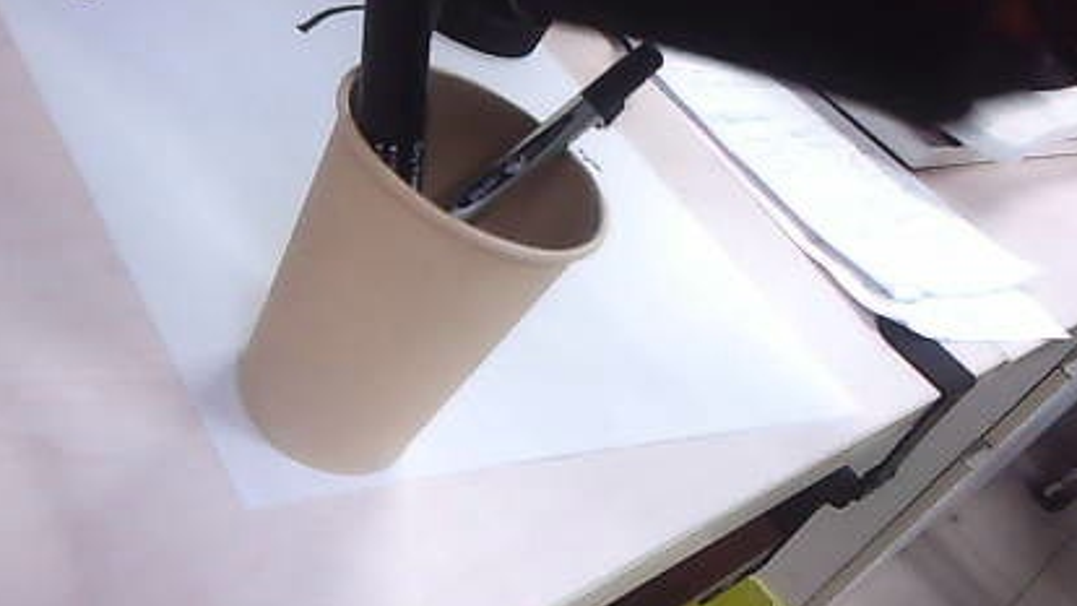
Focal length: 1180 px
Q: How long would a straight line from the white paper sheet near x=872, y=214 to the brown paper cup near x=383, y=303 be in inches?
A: 19.2 inches.
